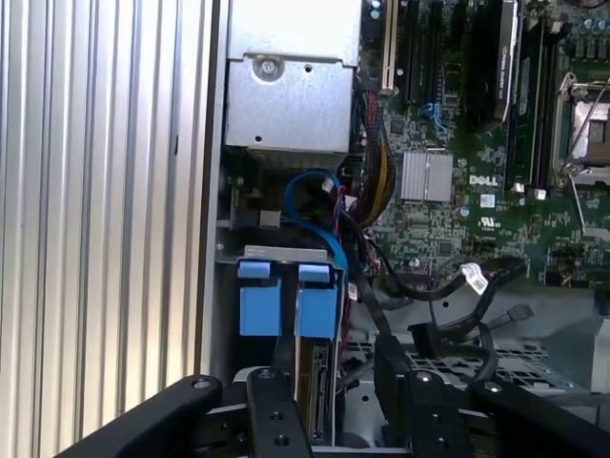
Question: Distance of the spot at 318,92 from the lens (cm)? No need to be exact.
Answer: 19

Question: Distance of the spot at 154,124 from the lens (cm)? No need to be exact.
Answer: 35

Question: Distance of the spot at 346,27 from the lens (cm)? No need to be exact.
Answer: 19

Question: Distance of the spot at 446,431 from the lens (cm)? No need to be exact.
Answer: 8

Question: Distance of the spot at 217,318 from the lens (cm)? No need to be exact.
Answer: 21

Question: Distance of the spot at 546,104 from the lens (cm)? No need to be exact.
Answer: 33

